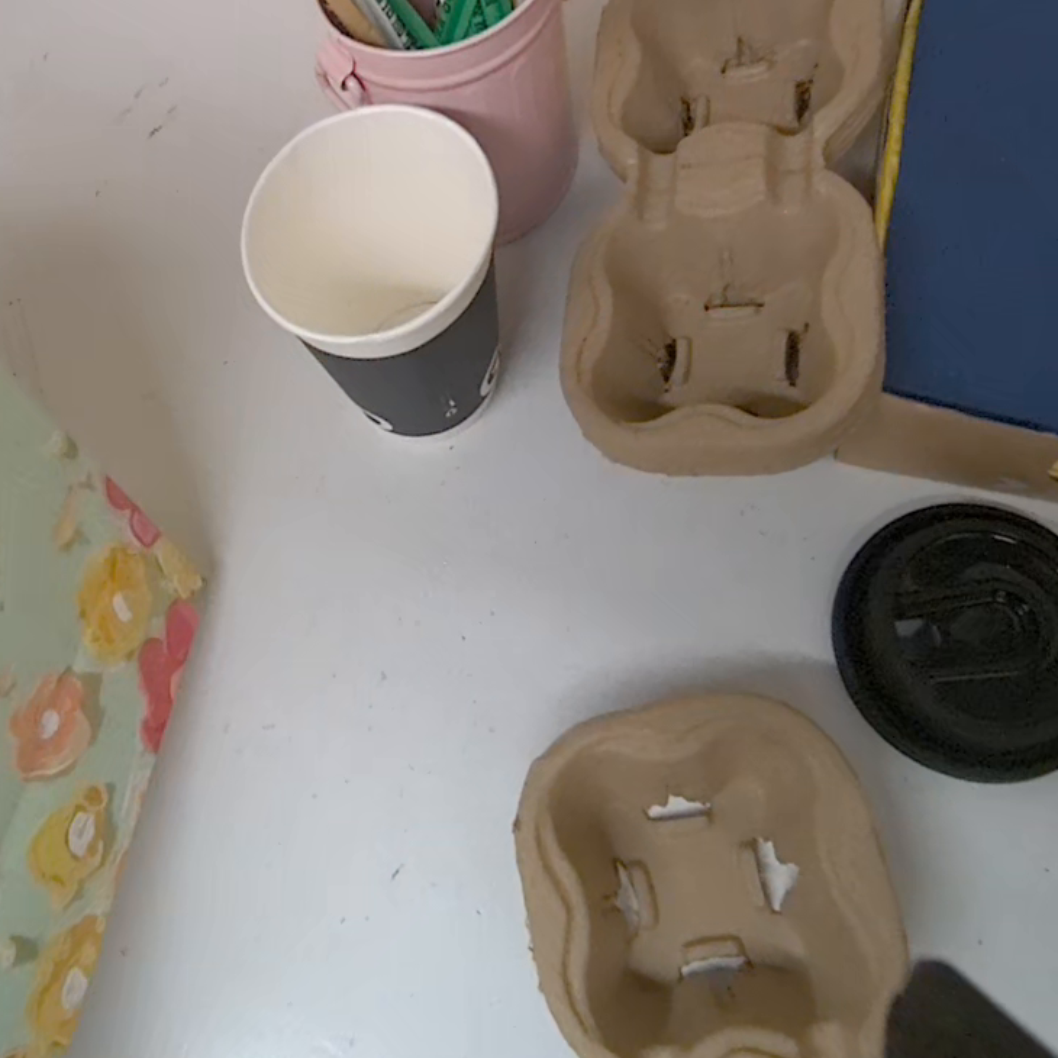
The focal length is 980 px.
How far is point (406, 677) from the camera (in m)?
0.378
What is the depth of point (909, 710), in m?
0.324
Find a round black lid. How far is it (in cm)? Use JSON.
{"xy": [977, 635], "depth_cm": 32.2}
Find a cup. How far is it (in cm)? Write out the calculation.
Location: (368, 223)
Endpoints: (244, 272), (489, 270)
Span in the image = √((489 - 244)² + (272 - 270)²) = 245 px
Real span ≈ 8.3 cm
Depth = focal length × real span / span in the image = 980 × 8.3 / 245 = 33.2 cm
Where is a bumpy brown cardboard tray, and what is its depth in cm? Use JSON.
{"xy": [716, 363], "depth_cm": 36.9}
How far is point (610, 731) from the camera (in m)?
0.313
